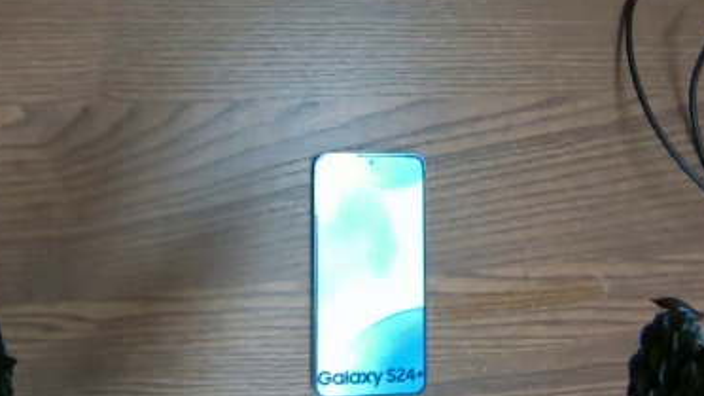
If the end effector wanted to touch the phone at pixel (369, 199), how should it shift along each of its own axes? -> 4.3 centimeters right / 14.5 centimeters down / 27.6 centimeters forward
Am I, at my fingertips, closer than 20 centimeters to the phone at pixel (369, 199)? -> no
